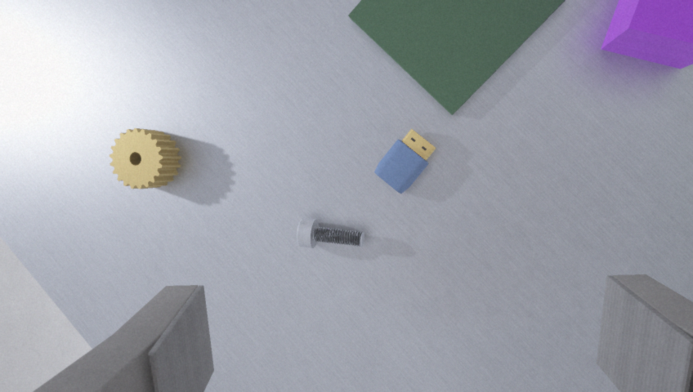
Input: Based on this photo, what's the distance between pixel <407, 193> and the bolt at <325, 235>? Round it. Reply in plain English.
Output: Best guess: 2 inches.
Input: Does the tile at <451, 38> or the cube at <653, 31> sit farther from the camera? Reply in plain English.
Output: I think the tile.
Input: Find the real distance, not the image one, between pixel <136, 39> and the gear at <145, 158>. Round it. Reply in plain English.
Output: About 4 inches apart.
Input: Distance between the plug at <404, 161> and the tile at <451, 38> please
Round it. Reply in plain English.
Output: It comes to 3 inches.
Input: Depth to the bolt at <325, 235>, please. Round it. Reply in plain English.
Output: Approximately 12 inches.
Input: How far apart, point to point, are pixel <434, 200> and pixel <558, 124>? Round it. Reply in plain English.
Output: approx 3 inches
